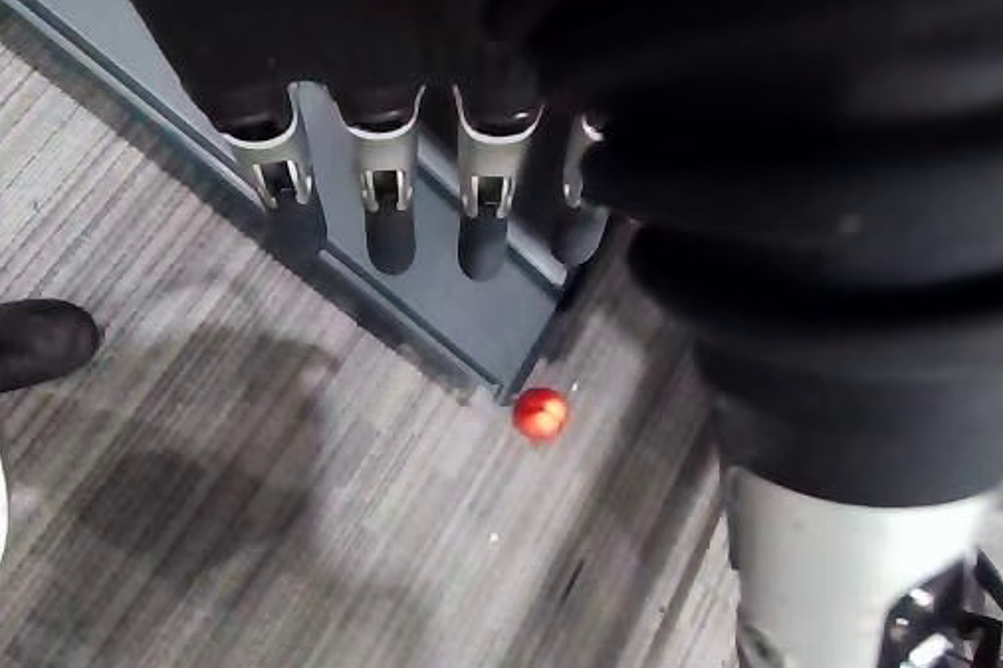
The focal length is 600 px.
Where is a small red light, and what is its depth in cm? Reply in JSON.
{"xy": [540, 415], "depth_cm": 71.1}
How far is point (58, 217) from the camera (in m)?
0.514
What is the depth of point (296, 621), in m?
0.634
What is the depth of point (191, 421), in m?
0.571
